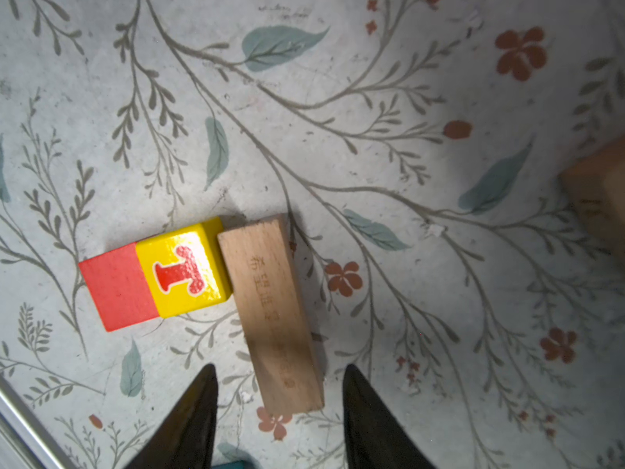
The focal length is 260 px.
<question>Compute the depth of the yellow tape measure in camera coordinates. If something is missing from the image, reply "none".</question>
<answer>none</answer>
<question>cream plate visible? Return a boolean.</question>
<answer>False</answer>
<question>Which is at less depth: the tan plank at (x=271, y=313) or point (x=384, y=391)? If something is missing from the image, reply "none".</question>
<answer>The tan plank at (x=271, y=313), I think.</answer>
